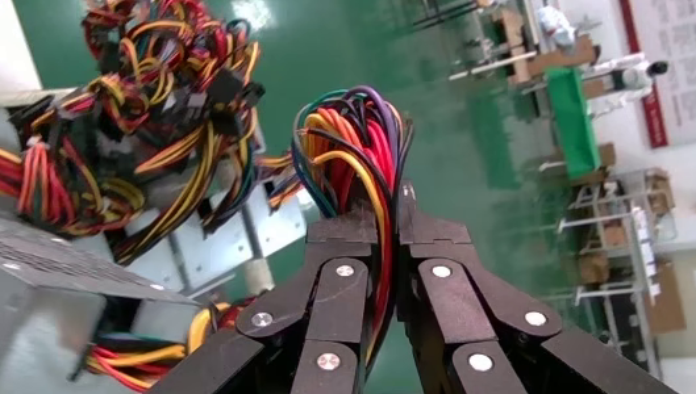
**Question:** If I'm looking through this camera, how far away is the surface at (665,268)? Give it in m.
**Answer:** Roughly 6.497 m.

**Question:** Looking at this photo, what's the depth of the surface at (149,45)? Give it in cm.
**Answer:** 36.8 cm from the camera.

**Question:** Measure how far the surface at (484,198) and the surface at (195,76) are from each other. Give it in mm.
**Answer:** Best guess: 4182 mm.

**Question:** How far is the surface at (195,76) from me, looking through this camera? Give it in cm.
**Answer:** Its depth is about 38.3 cm.

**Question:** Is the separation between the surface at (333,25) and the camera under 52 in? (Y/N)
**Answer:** N

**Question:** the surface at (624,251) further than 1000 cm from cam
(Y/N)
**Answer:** N

